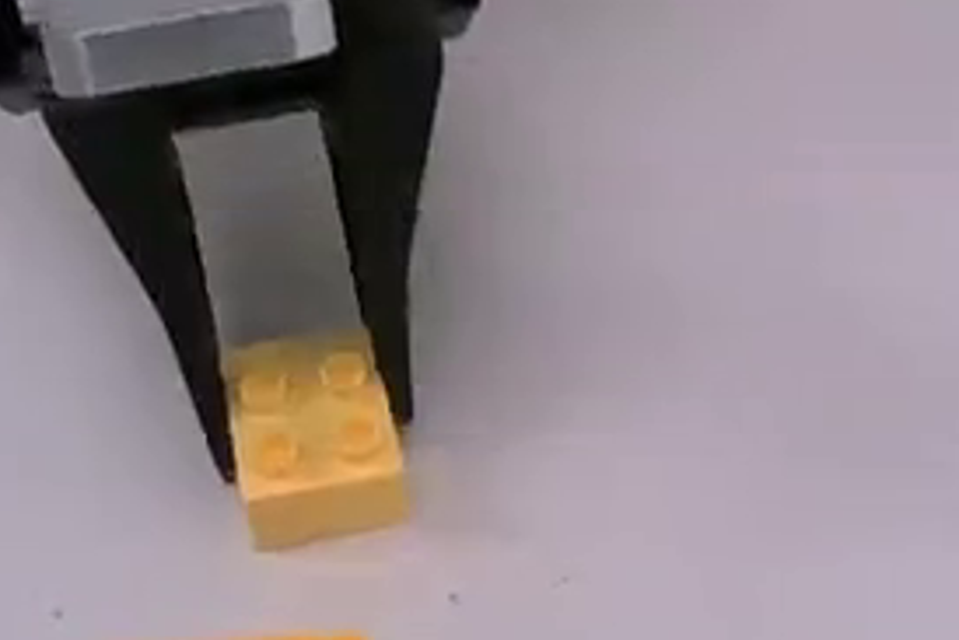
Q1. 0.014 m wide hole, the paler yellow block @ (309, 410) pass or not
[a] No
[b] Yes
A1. a

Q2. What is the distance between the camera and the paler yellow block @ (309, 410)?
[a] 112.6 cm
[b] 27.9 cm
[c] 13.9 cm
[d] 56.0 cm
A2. b

